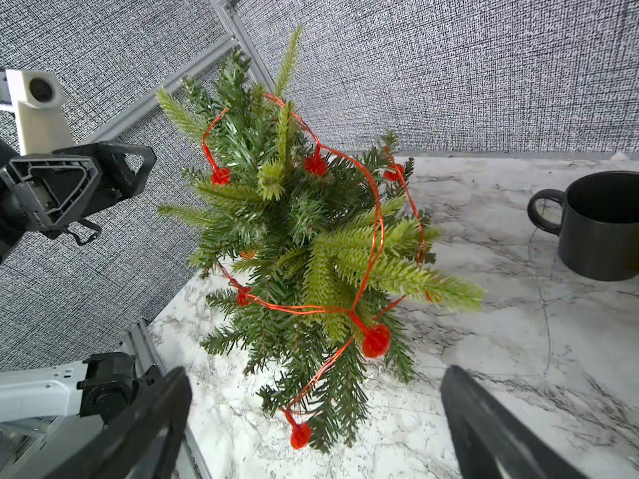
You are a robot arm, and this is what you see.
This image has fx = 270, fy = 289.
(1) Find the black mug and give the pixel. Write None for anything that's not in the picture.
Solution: <614, 232>
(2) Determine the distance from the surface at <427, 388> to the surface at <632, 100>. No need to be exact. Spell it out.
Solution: Forty-seven centimetres
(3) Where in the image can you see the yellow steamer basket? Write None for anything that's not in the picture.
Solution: None
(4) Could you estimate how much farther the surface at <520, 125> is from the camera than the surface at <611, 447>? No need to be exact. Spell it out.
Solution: Twenty-three centimetres
